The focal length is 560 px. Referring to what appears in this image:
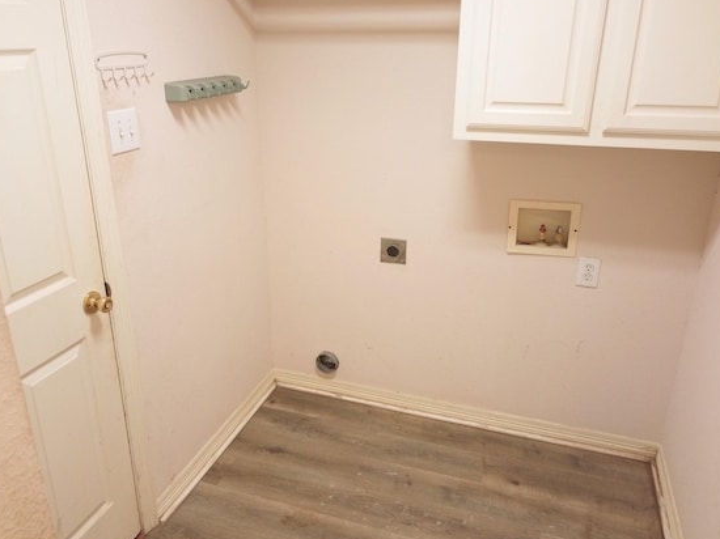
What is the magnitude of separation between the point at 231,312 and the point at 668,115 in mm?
1772

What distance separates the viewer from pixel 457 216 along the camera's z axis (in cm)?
233

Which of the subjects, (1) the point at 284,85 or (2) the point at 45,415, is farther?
(1) the point at 284,85

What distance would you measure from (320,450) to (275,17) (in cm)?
185

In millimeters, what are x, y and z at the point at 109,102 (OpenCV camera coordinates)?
(-724, -482, 1569)

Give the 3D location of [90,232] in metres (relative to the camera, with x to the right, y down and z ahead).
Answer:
(-0.77, -0.11, 1.56)

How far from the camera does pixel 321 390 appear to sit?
9.34 feet

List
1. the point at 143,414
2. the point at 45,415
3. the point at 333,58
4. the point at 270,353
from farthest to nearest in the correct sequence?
the point at 270,353
the point at 333,58
the point at 143,414
the point at 45,415

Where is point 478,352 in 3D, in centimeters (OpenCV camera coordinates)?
(53, 37, 252)

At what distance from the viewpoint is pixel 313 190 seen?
8.19 ft

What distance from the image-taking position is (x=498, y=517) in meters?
2.12

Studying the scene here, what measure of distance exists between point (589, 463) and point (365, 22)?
6.66 feet

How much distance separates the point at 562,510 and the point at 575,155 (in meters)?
1.34

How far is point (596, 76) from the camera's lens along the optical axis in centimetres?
169

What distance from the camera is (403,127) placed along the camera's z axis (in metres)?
2.27

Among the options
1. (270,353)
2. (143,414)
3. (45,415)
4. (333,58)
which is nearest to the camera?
(45,415)

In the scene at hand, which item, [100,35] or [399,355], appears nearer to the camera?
[100,35]

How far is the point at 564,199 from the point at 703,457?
38.7 inches

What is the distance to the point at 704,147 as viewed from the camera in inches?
66.2

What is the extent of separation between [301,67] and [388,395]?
1.57 m

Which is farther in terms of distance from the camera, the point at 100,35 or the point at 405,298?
the point at 405,298

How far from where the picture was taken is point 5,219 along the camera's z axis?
1.29 m

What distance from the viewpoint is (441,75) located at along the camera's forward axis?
84.7 inches
